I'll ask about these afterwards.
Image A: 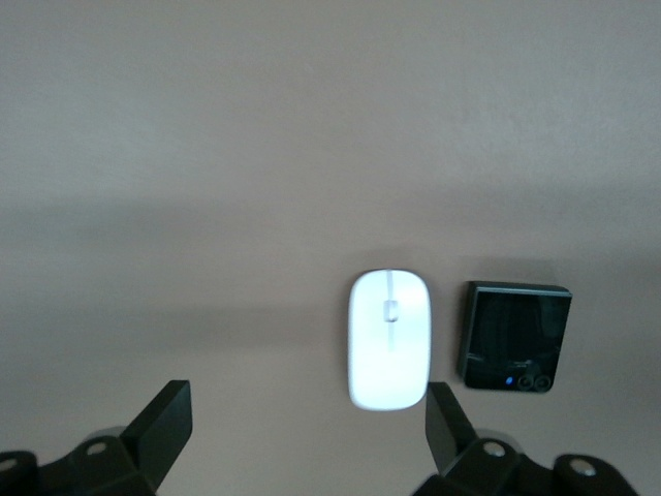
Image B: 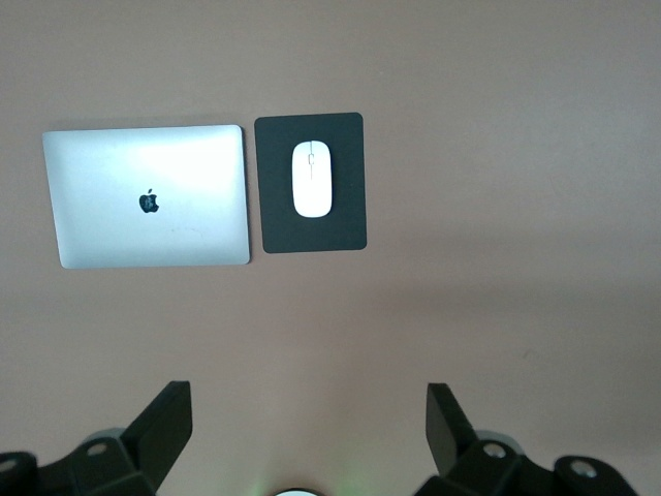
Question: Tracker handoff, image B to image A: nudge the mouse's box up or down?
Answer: down

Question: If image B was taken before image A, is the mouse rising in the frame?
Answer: no

